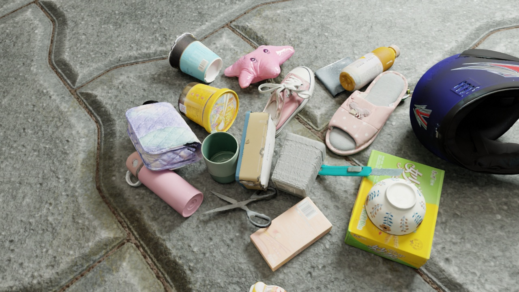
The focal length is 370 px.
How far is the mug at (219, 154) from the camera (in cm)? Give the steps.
Edge pixels: (220, 131), (220, 183)
Real size across the view ≈ 11.9 cm
Size in pixels = 183 - 131 = 52 px
Depth = focal length · real size / size in pixels = 370 · 11.9 / 52 = 84.7 cm
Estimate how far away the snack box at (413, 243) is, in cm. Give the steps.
Edge pixels: (412, 161), (383, 257)
Real size across the view ≈ 21.1 cm
Size in pixels = √((412 - 383)² + (257 - 161)²) = 100 px
Depth = focal length · real size / size in pixels = 370 · 21.1 / 100 = 78.1 cm
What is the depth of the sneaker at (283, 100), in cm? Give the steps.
Edge pixels: (262, 111), (314, 82)
Real size across the view ≈ 15.1 cm
Size in pixels = √((314 - 262)² + (111 - 82)²) = 60 px
Depth = focal length · real size / size in pixels = 370 · 15.1 / 60 = 93.1 cm
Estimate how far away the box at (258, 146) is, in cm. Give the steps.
Edge pixels: (262, 112), (250, 188)
Real size across the view ≈ 17.5 cm
Size in pixels = √((262 - 250)² + (188 - 112)²) = 77 px
Depth = focal length · real size / size in pixels = 370 · 17.5 / 77 = 84.1 cm
